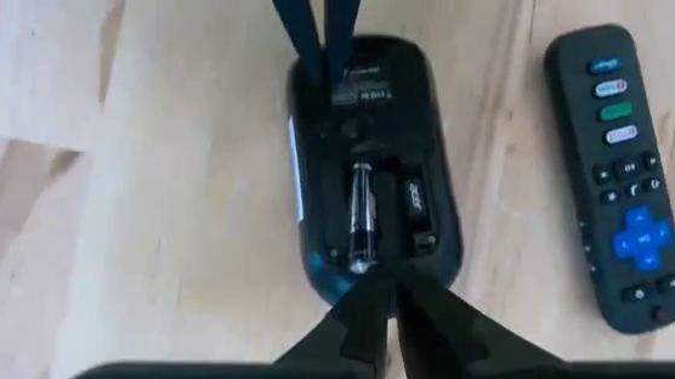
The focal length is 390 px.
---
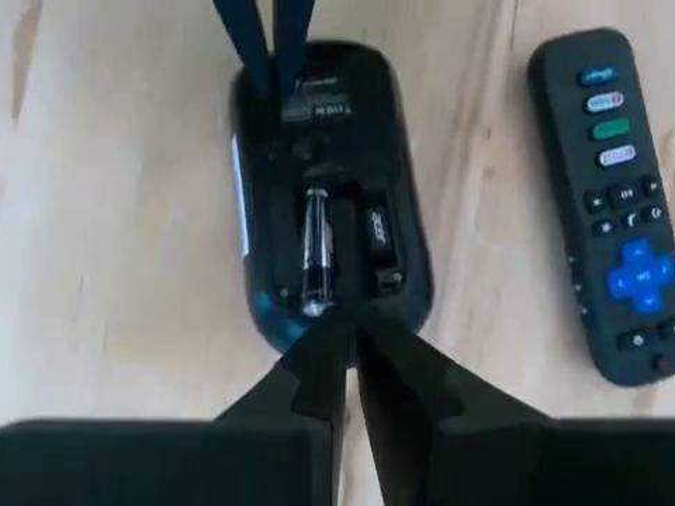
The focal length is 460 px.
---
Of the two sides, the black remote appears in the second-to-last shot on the right.
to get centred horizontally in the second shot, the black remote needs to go left.
